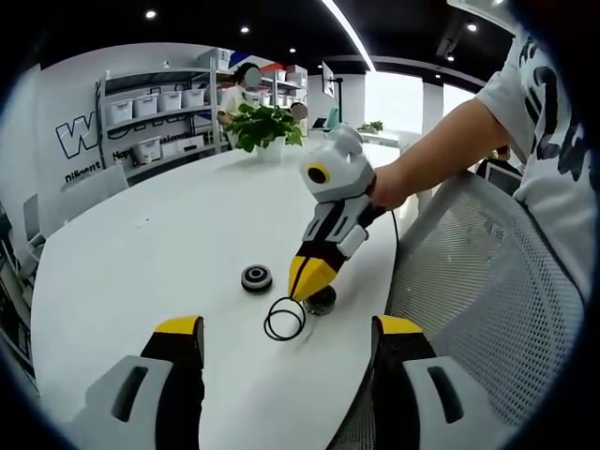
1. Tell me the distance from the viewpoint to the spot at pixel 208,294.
0.250 m
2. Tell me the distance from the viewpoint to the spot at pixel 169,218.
0.452 m
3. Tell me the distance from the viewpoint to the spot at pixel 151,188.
0.710 m
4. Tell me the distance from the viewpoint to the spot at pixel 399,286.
0.291 m
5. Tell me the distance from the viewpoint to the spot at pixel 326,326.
0.211 m
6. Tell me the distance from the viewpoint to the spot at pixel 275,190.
0.581 m
